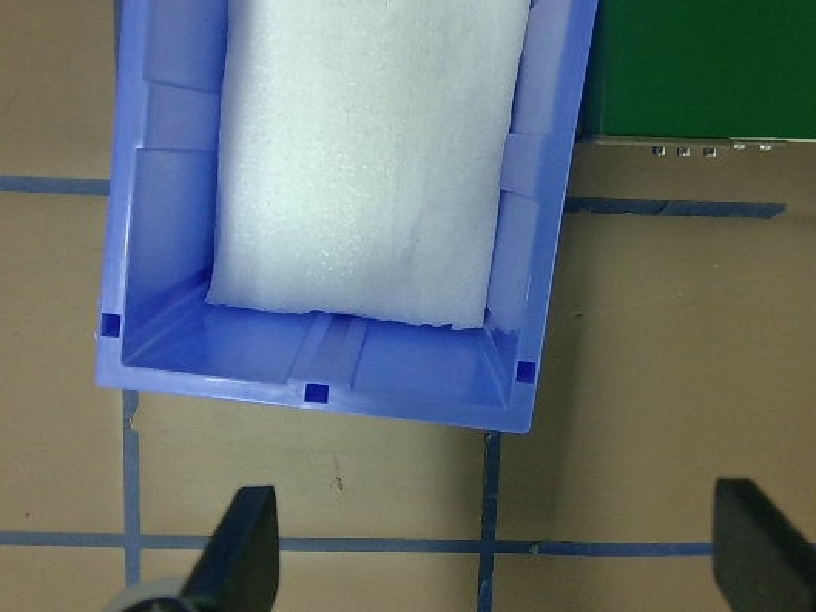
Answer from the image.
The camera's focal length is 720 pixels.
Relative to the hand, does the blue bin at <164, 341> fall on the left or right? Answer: In the photo, the blue bin at <164, 341> is found to the left of the gripper.
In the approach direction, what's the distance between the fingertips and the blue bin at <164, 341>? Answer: Depth-wise, along the approach, the blue bin at <164, 341> lies in front of the fingers by 20 cm.
